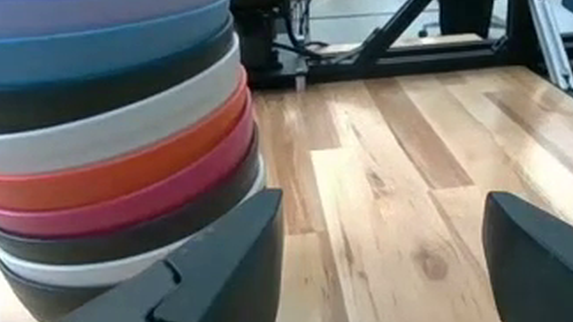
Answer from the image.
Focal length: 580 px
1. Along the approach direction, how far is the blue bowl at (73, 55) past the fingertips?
Roughly 11.7 cm
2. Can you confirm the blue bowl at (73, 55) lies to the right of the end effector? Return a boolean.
False
